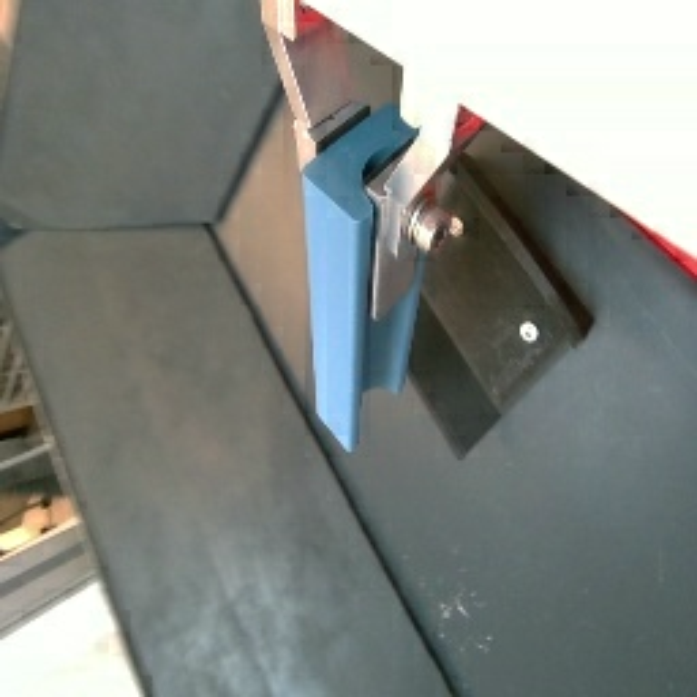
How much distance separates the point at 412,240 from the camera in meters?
0.11

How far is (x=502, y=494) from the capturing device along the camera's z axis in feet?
1.03

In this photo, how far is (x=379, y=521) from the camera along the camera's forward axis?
37.9cm

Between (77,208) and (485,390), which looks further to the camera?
(77,208)

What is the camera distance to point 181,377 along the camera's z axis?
0.41m

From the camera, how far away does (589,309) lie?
0.891ft

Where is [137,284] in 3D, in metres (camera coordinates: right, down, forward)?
(-0.212, -0.050, 0.441)

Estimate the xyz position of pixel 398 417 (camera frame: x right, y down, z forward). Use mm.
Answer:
(49, 44, 357)

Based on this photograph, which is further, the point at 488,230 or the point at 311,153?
the point at 488,230

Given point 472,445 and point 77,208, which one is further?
point 77,208

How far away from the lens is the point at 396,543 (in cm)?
37.1

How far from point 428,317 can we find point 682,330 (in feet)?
0.50

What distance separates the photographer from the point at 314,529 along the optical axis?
377 mm

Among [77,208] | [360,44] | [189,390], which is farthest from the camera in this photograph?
[77,208]

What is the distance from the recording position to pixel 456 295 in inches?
12.30

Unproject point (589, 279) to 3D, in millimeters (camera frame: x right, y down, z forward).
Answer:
(159, -33, 270)

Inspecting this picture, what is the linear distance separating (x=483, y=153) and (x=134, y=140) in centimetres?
32.6

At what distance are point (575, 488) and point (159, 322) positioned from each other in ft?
1.25

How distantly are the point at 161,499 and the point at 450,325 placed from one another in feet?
0.91

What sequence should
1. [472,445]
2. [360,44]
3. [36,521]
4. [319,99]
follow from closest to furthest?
1. [319,99]
2. [472,445]
3. [360,44]
4. [36,521]

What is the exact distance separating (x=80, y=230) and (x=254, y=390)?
9.61 inches

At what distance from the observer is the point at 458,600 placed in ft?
1.13

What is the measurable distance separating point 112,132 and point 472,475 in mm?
404
